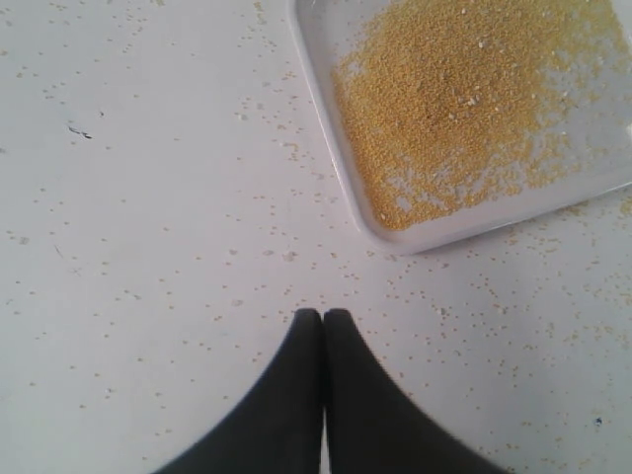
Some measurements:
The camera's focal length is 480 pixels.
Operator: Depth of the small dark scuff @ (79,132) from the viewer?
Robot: About 287 mm
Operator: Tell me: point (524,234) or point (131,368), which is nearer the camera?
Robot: Point (131,368)
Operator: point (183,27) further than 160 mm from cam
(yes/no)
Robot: Yes
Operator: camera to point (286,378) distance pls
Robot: About 84 mm
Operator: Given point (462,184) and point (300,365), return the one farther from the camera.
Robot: Point (462,184)
